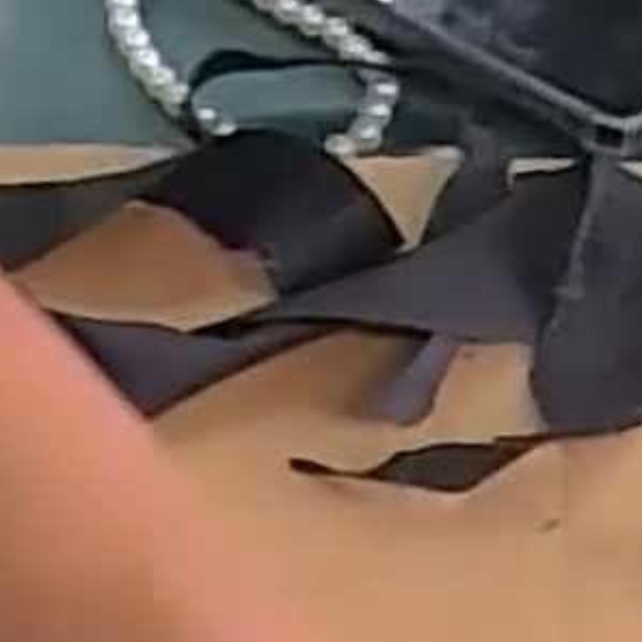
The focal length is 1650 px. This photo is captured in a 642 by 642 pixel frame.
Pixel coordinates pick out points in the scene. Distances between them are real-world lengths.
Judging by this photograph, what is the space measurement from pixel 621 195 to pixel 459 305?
0.138 ft

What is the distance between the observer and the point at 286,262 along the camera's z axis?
0.333 meters

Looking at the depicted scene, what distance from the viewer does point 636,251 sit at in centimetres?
33.6

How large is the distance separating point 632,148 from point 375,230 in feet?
0.243

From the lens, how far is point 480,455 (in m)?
0.309

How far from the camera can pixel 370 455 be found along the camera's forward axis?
1.025ft

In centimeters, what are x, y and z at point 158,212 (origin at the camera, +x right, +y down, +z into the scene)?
(-3.4, -2.3, 35.2)

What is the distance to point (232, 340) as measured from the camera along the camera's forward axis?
0.324m

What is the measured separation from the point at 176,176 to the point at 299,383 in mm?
54

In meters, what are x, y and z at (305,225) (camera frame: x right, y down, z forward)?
(-0.003, -0.019, 0.333)

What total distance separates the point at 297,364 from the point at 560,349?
0.053 meters

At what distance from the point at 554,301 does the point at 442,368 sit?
3.0 centimetres

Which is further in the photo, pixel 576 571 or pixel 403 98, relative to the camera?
pixel 403 98

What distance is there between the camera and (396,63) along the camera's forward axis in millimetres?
388

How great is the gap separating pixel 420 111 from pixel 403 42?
17 millimetres

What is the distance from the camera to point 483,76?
0.384 meters

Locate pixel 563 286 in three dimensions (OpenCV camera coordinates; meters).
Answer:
(0.049, -0.007, 0.334)

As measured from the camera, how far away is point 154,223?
0.352 m

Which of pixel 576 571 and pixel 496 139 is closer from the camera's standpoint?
pixel 576 571

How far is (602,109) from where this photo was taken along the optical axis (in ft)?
1.227
